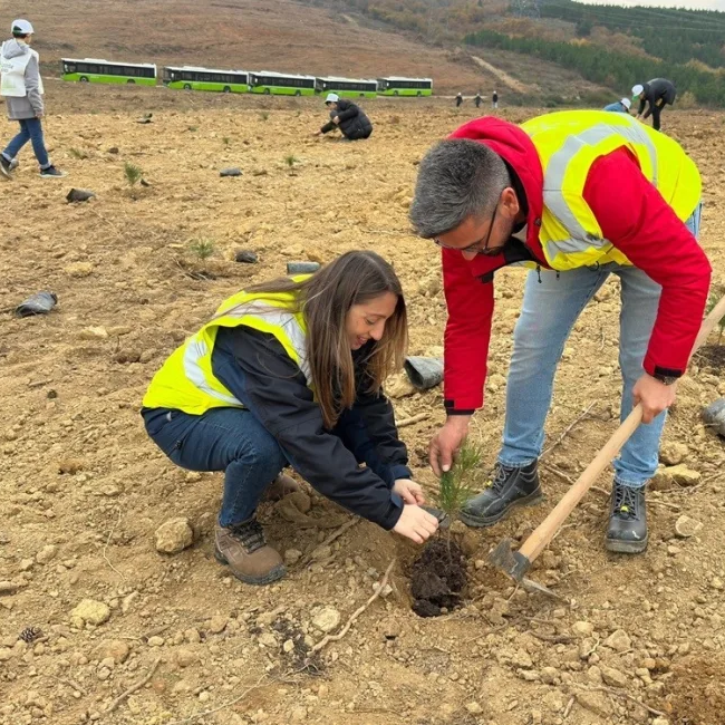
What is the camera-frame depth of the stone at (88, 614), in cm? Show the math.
Edge pixels: (69, 613), (111, 613)
True size across the view: about 12.7 cm
Size in pixels = 111 - 69 = 42 px
Focal length: about 780 px
Depth = focal length * true size / size in pixels = 780 * 12.7 / 42 = 235.9 cm
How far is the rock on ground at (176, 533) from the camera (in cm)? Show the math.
Edge pixels: (154, 535), (194, 535)
True size across the view: about 13.8 cm
Size in pixels = 194 - 154 = 40 px
Depth = focal length * true size / size in pixels = 780 * 13.8 / 40 = 269.1 cm
